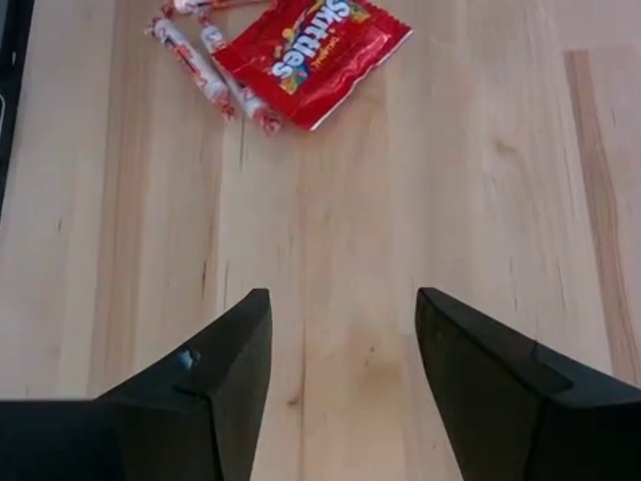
claw alignment to the packet @ (x=310, y=39) (centimeters) = 1 left, 7 up
the packet @ (x=310, y=39) forward separation from fingertips along the gripper's axis (centimeters) = 16
